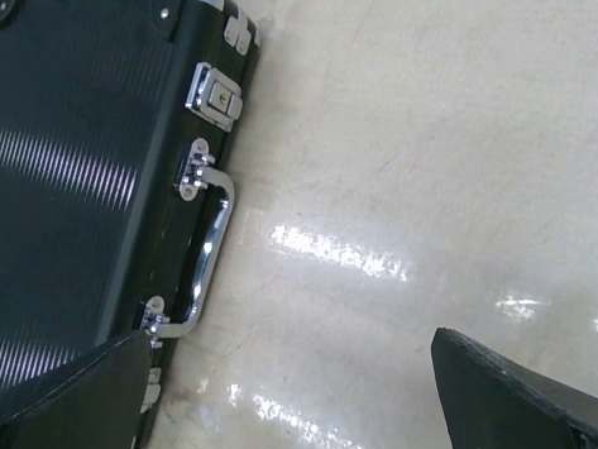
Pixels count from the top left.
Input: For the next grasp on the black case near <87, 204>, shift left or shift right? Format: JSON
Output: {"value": "left"}
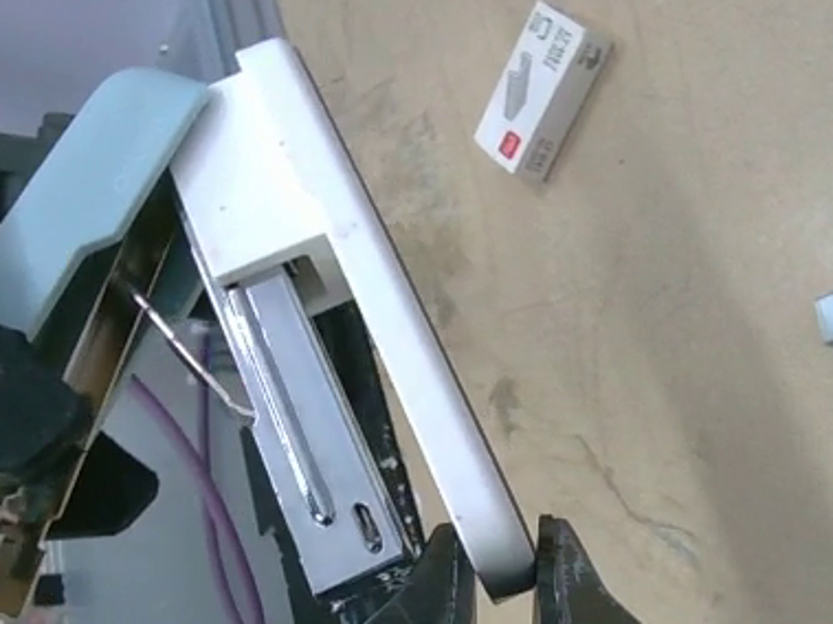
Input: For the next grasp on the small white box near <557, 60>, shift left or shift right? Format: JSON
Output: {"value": "right"}
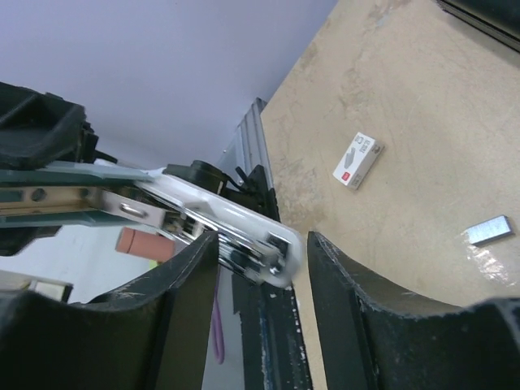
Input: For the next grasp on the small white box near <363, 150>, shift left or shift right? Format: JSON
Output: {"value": "right"}
